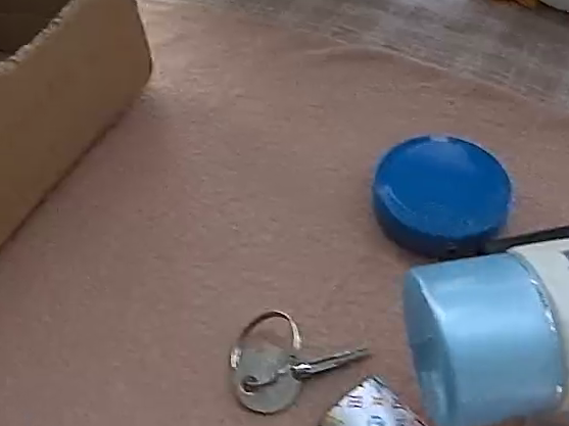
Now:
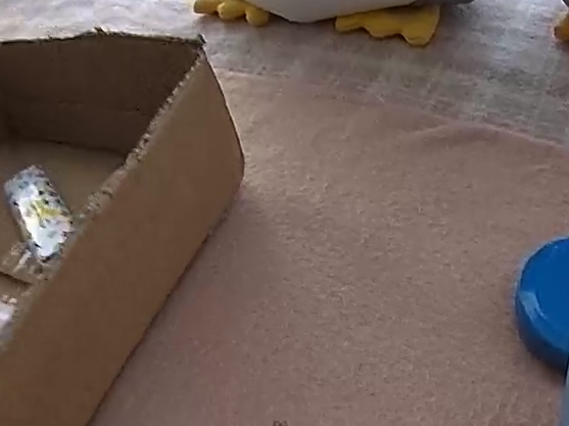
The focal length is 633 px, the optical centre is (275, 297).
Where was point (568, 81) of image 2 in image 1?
[470, 20]
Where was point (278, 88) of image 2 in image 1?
[199, 11]
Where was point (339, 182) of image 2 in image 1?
[236, 87]
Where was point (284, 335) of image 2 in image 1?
[163, 206]
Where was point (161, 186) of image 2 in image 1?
[68, 66]
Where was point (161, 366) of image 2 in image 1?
[53, 228]
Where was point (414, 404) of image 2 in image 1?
[268, 267]
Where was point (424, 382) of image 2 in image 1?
[281, 250]
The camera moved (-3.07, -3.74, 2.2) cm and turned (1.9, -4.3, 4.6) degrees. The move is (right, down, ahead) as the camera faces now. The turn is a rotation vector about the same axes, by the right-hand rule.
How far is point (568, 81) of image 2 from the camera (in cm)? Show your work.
Match in image 1: (470, 20)
Lens distortion: too large to triangulate
Estimated depth ≈ 26.9 cm
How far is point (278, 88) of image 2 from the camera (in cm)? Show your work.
Match in image 1: (199, 11)
Lens distortion: too large to triangulate
Estimated depth ≈ 30.1 cm
